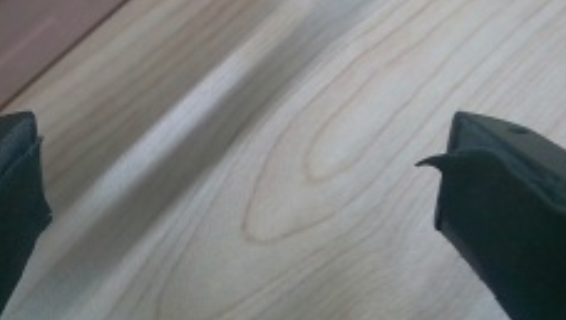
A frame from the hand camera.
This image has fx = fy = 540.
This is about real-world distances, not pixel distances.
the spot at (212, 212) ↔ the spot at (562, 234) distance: 76 millimetres.
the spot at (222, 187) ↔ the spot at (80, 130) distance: 40 millimetres.
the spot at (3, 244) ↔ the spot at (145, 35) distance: 82 millimetres.
